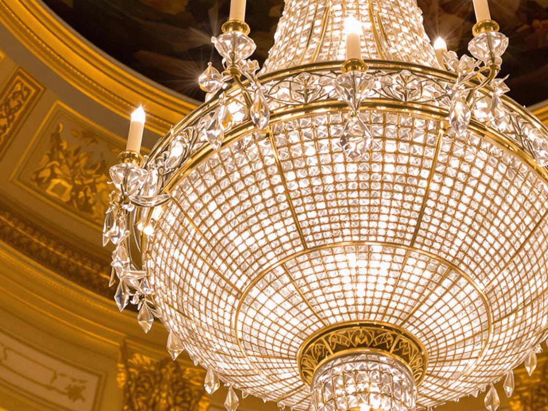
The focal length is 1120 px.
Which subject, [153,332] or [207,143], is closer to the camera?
[207,143]

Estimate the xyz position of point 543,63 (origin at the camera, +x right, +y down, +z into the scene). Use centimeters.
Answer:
(289, -152, 1179)

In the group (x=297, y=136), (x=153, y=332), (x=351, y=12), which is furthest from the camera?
(x=153, y=332)

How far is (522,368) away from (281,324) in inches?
228

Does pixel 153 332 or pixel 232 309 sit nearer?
pixel 232 309

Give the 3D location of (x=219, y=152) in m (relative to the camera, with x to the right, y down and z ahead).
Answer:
(-0.24, -0.23, 4.90)

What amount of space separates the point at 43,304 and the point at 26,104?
6.73 feet

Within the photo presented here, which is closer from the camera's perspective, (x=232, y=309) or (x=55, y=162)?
(x=232, y=309)

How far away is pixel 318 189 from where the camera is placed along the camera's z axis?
484cm

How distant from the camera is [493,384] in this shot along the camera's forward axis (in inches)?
219

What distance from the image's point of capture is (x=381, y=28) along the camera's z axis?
5663mm

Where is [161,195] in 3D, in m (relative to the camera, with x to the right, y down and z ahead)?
(-0.47, -0.04, 4.74)

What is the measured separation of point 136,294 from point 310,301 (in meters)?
0.83

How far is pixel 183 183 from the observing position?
4.99 meters

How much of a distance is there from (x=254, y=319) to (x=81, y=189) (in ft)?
21.2

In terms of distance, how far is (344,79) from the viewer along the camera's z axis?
15.3 ft

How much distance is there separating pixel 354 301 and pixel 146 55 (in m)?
7.23

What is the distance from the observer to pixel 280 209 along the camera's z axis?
192 inches

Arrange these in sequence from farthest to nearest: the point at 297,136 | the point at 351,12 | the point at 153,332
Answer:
1. the point at 153,332
2. the point at 351,12
3. the point at 297,136

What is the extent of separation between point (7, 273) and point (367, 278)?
5.96m

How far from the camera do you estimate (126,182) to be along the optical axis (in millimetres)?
4770

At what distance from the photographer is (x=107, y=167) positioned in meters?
11.5

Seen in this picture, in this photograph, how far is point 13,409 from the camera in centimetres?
964
